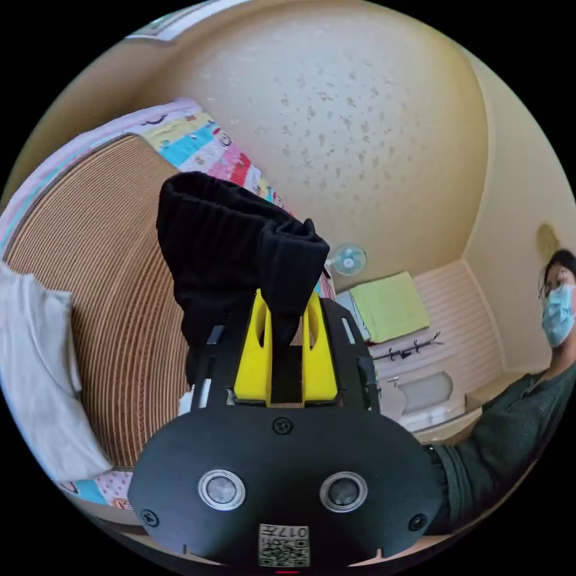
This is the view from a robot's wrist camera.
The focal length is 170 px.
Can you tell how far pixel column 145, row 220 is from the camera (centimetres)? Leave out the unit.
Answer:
37
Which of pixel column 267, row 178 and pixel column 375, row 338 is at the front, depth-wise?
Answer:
pixel column 267, row 178
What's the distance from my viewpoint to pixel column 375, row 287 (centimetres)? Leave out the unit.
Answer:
280
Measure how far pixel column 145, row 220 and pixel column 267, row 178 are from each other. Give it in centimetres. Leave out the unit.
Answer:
126
